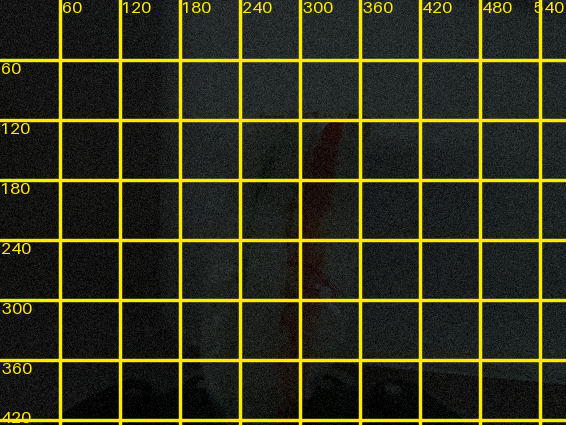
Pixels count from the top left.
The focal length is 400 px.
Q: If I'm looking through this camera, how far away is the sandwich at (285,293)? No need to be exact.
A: Approximately 4 inches.
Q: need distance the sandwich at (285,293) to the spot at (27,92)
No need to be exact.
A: I get 10 inches.
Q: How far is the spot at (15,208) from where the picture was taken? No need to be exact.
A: About 11 inches.
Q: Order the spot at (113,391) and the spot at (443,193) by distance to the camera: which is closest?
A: Should be the spot at (113,391).
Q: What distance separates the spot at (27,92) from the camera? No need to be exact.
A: Estimated at 10 inches.
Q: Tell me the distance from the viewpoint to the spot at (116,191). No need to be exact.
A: Maybe 11 inches.
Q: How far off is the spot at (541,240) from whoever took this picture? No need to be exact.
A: Somewhere near 11 inches.
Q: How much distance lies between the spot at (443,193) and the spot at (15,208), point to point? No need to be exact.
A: Close to 12 inches.
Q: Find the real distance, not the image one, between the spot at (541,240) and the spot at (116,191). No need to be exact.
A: It's about 12 inches.
